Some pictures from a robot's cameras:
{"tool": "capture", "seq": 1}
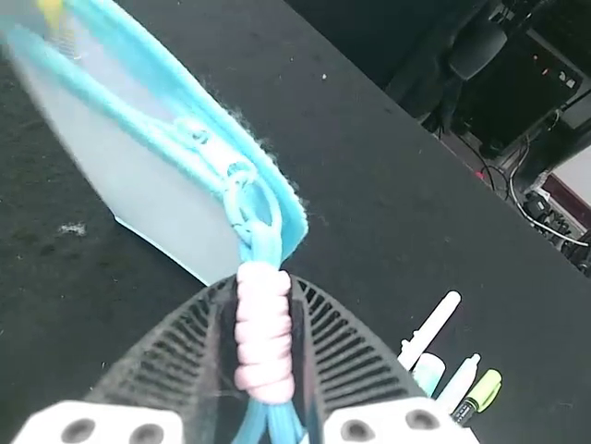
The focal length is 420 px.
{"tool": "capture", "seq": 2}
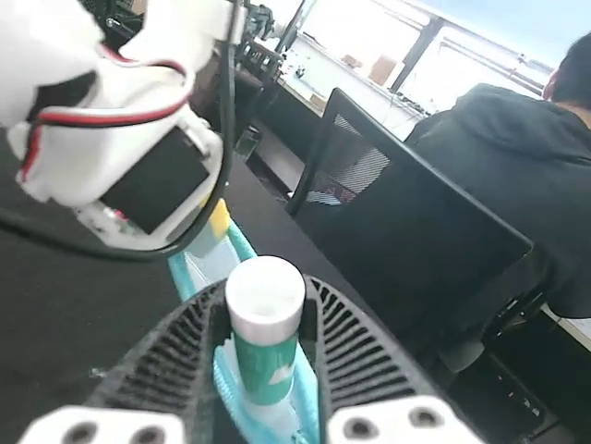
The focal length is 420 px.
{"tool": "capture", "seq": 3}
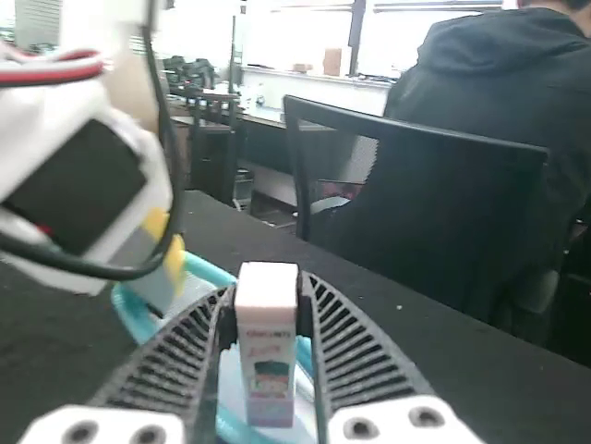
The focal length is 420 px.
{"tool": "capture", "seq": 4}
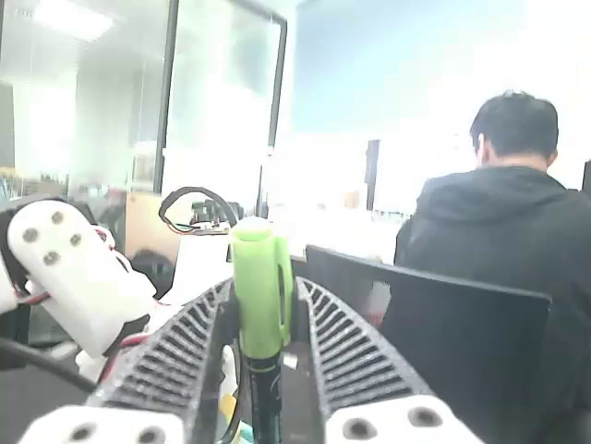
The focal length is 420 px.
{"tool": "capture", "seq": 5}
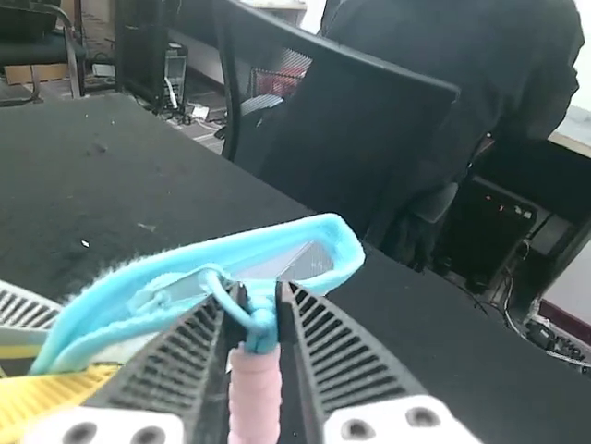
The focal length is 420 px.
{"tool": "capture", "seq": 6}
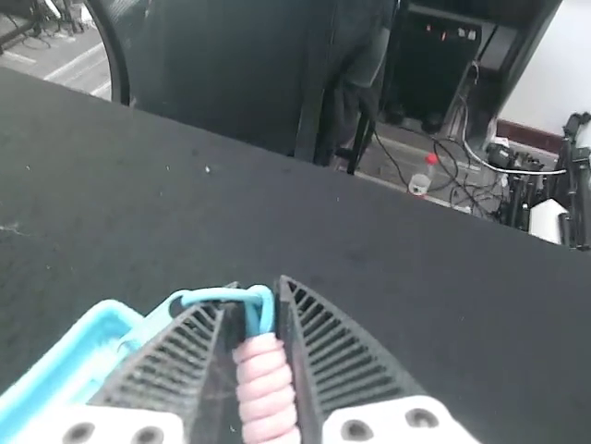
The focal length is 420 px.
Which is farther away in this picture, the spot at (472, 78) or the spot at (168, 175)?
The spot at (472, 78)

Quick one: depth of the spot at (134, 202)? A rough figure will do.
15 in

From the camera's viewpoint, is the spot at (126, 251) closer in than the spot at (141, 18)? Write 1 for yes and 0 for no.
1

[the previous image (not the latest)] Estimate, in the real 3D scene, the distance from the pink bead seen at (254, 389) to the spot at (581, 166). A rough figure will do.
46 in

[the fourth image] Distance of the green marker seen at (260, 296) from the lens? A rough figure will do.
5 in

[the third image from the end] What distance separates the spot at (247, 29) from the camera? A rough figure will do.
123 in

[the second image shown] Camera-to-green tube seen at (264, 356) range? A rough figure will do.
5 in

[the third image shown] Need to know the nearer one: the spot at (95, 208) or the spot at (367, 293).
The spot at (95, 208)

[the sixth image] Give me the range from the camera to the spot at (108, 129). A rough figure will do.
18 in

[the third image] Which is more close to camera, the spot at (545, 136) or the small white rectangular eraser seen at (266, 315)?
The small white rectangular eraser seen at (266, 315)

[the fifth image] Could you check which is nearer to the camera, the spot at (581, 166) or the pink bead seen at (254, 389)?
The pink bead seen at (254, 389)

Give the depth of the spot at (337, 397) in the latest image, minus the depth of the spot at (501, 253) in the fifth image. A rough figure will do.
-43 in

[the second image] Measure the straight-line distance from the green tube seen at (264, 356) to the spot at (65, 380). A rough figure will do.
7 in

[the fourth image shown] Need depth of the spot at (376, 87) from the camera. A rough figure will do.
102 in

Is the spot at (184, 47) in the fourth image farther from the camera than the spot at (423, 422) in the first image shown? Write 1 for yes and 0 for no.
1

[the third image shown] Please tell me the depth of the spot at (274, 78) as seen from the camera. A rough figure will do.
109 in

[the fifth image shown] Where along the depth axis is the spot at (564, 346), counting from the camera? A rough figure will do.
44 in

